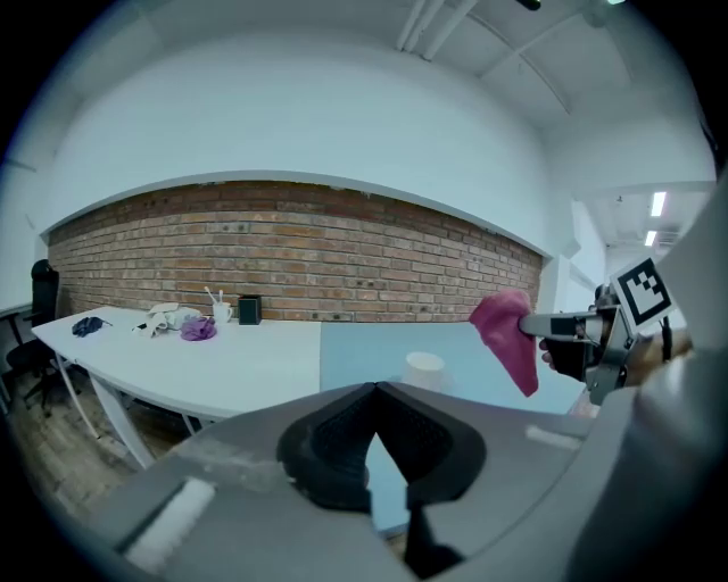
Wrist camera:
### Which is the far one, the surface at [451, 341] or the cloth at [505, 331]?
surface at [451, 341]

### Roughly how much farther back than the mug at [425, 367] is the surface at [456, 214] (meters)? Digits only.
0.520

### Which is nearest the camera out of the surface at [436, 221] and the surface at [329, 204]?
surface at [329, 204]

### Measure the cloth at [505, 331] to the mug at [425, 367], straight line. Answer in meters. Digits only.
0.160

### I'm trying to tell which is farther from the camera, the surface at [506, 243] or the surface at [339, 285].
surface at [506, 243]

### In this picture, how far from the camera is the surface at [480, 318] (meters)? Digits only.
0.220

### how far between the surface at [456, 214] and the surface at [480, 318]
Answer in meters. Digits only.
0.843

